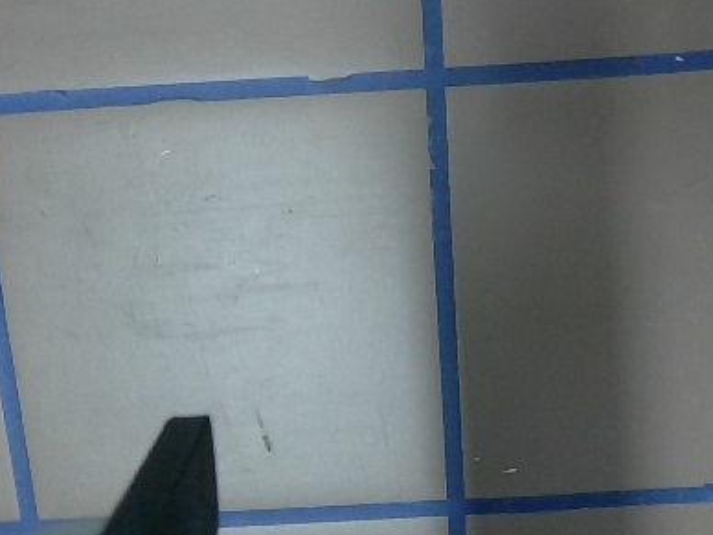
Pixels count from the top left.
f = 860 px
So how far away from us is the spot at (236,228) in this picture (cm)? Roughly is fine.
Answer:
45 cm
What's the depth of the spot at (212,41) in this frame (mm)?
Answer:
427 mm
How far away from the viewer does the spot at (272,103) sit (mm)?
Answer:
433 mm
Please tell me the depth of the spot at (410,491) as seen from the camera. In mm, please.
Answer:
480 mm
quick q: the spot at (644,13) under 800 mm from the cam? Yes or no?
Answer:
yes
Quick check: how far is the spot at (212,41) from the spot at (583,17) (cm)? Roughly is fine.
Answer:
18 cm
